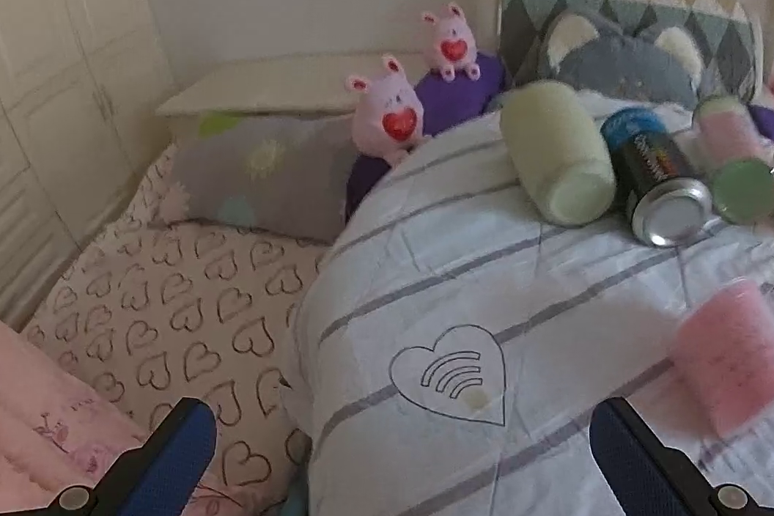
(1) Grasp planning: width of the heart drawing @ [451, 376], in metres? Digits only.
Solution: 0.065
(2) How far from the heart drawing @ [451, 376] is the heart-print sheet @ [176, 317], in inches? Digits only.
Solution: 32.9
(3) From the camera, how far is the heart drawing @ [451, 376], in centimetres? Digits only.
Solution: 24.1
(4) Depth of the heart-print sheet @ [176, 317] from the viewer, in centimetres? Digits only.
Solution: 89.9
